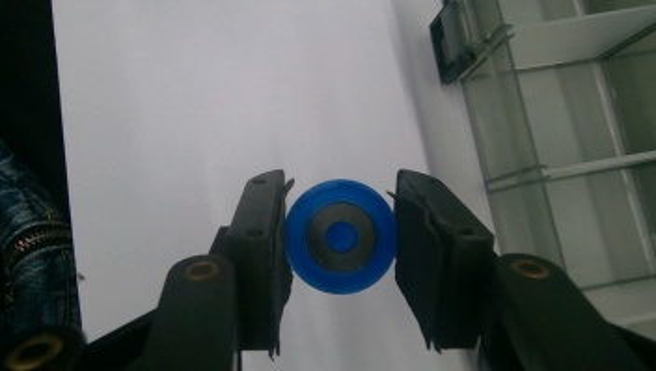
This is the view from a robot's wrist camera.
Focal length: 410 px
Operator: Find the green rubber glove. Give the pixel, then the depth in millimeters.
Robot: Not found
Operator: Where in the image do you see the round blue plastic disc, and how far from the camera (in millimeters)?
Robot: 340,237, 89 millimeters
